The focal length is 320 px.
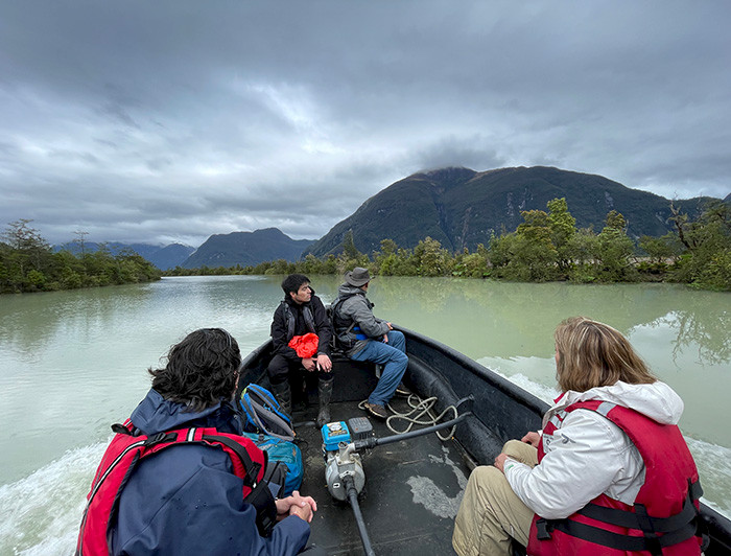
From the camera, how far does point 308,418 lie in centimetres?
270

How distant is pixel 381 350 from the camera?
277 cm

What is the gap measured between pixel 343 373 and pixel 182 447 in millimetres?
2239

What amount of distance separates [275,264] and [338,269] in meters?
17.8

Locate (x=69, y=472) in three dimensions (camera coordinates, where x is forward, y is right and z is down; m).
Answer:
(3.15, -2.89, 1.90)

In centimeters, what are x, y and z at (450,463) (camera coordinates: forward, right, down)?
(209, 55, 120)

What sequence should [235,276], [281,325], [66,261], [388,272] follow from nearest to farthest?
[281,325]
[66,261]
[388,272]
[235,276]

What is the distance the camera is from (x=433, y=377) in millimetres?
2820

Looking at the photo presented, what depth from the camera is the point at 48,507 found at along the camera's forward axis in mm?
2625

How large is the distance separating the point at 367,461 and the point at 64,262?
39.6 metres

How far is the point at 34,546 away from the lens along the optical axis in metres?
2.23

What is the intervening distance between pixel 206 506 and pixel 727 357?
9359mm

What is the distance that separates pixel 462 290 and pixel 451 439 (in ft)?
66.5

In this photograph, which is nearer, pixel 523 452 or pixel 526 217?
pixel 523 452

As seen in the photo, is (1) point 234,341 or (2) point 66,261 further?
(2) point 66,261

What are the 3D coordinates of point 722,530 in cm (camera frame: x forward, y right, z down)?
(93, 102, 72)

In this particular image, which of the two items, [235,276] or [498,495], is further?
[235,276]

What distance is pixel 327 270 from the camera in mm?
51906

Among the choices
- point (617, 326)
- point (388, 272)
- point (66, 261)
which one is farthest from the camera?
point (388, 272)

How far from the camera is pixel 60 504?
265 centimetres

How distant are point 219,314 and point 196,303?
5.39 metres

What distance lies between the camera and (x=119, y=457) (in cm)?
76

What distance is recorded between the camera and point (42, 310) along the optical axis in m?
15.4
